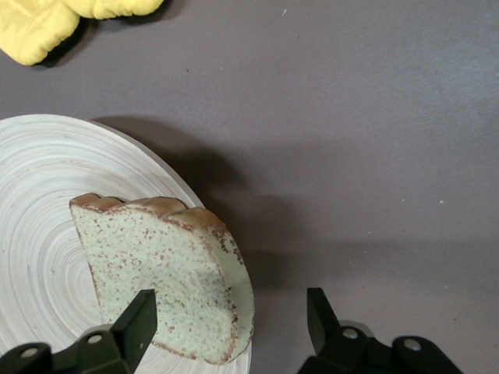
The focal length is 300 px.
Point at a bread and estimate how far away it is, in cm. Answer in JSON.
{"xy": [164, 264], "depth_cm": 16.9}
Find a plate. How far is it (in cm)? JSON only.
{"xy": [39, 226], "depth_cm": 25.3}
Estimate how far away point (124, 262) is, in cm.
18.6
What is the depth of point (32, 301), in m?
0.278
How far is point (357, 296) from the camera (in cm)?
21.0
